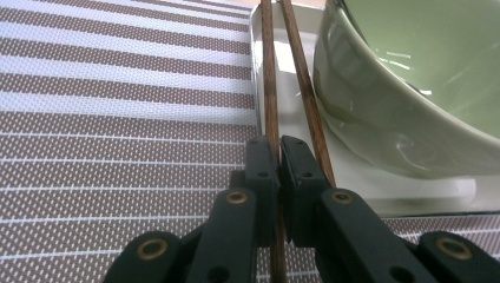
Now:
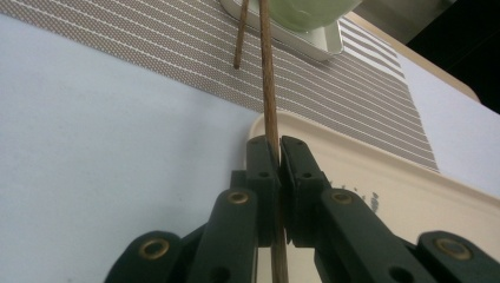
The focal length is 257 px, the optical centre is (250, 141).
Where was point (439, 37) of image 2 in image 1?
out of view
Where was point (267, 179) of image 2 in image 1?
on the gripper
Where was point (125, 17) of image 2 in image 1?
out of view
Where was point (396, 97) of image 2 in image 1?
out of view
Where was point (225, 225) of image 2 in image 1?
on the gripper
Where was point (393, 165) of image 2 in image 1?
out of view
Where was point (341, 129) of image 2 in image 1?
out of view
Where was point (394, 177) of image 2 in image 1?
out of view
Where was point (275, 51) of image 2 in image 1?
hidden
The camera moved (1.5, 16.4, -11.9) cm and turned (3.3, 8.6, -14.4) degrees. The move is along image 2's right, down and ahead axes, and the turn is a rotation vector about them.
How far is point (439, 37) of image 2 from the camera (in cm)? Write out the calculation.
Match in image 1: out of view, so can't triangulate
Estimated depth ≈ 119.8 cm
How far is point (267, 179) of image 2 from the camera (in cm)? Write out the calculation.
Match in image 1: it moves with the camera, so can't triangulate
Estimated depth ≈ 7.5 cm
